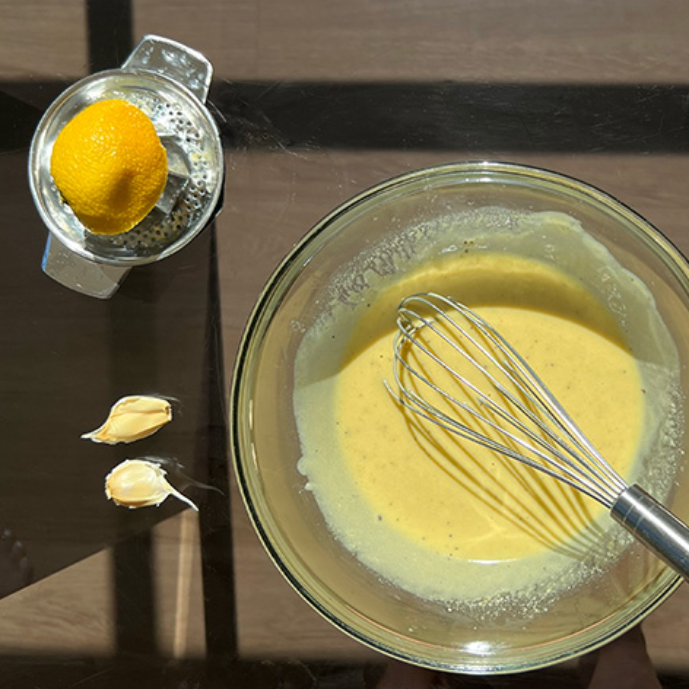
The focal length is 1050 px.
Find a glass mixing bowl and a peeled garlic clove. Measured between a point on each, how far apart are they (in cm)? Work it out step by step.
Glass mixing bowl: pixel (283, 451), depth ≈ 55.3 cm
Peeled garlic clove: pixel (140, 485), depth ≈ 56.2 cm
Offset across the image ≈ 8.1 cm
Depth offset = 56.2 - 55.3 = 0.9 cm
Straight-line distance = √(offset across the image² + depth offset²) = √(8.1² + 0.9²) = 8.1 cm
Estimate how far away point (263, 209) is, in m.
0.57
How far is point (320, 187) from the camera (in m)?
0.56
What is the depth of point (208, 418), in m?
0.57
